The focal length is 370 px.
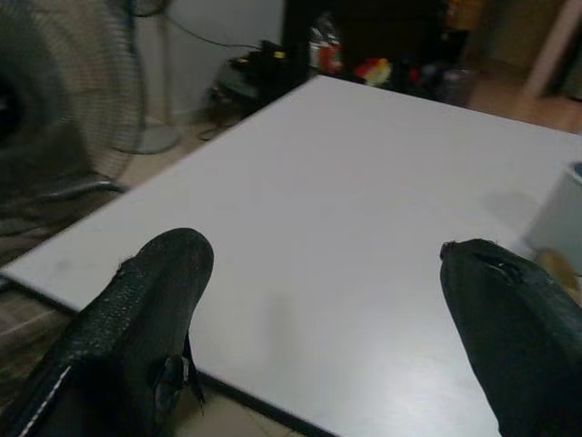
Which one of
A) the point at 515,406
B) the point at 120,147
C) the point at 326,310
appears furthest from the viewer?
the point at 120,147

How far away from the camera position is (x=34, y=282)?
25.7 cm

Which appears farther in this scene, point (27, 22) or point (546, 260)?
point (27, 22)

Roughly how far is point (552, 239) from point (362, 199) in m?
0.178

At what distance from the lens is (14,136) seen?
0.509m

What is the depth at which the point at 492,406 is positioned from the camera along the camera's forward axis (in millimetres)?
79

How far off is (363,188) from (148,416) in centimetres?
36.5

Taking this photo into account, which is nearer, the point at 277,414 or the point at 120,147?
the point at 277,414

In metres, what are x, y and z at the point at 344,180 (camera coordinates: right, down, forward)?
(0.058, -0.043, 0.418)

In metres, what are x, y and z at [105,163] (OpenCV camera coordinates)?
(-0.339, -0.099, 0.663)

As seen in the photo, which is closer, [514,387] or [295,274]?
[514,387]

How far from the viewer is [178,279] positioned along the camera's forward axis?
80 mm

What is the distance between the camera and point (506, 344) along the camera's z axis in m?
0.073

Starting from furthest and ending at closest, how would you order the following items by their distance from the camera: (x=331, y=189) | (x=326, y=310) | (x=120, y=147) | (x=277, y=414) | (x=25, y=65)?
1. (x=120, y=147)
2. (x=25, y=65)
3. (x=331, y=189)
4. (x=326, y=310)
5. (x=277, y=414)

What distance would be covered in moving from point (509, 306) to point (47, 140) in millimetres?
644

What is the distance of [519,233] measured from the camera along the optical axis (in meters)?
0.372

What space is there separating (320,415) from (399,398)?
0.049 meters

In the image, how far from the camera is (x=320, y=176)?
1.380ft

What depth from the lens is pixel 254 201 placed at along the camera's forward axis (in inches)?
14.32

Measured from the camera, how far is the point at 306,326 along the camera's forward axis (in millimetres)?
252

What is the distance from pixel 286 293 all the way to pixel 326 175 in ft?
0.616

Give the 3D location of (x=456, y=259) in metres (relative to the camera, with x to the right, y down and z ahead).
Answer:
(0.041, 0.010, 0.093)

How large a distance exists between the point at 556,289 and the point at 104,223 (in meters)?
0.323
